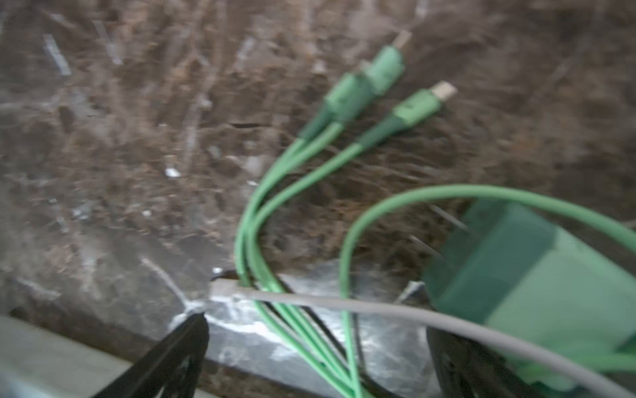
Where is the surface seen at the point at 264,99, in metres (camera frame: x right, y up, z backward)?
(-0.025, 0.043, -0.106)

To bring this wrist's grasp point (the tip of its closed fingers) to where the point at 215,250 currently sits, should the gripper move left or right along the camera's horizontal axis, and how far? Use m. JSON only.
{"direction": "left", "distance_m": 0.056}

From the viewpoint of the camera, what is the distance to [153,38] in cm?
11.7

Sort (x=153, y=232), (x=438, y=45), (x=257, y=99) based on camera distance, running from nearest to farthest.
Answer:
(x=438, y=45)
(x=257, y=99)
(x=153, y=232)

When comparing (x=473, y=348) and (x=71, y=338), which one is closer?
(x=473, y=348)

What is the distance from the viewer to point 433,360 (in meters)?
0.089

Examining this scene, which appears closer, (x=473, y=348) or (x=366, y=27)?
(x=473, y=348)

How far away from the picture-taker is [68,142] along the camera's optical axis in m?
0.142

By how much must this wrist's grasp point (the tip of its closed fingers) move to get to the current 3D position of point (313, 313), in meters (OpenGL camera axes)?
(-0.001, -0.005, -0.019)

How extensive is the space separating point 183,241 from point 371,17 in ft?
0.464

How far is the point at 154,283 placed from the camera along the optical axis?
0.138m

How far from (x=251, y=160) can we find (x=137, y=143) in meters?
0.074

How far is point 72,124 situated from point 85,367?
0.146 metres

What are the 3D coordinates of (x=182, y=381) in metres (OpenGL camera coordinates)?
(-0.050, -0.063, -0.081)

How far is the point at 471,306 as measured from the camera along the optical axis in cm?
7.2

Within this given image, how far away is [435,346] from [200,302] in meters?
0.124

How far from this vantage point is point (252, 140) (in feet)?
0.362

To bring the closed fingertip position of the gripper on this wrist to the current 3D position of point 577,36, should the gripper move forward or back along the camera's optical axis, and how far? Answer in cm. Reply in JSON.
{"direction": "back", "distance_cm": 1.9}

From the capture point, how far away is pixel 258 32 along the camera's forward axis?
10.3 cm

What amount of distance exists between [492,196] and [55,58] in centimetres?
24.6

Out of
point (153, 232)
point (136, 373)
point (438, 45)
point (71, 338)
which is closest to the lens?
point (136, 373)

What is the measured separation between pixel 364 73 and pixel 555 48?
6.5 centimetres

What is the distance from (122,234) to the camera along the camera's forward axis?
5.52 inches

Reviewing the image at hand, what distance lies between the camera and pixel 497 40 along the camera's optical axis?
0.081 meters

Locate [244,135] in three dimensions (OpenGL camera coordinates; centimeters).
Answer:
(-3.7, 2.9, -11.1)

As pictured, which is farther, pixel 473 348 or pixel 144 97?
pixel 144 97

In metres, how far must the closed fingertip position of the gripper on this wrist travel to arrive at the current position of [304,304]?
0.016
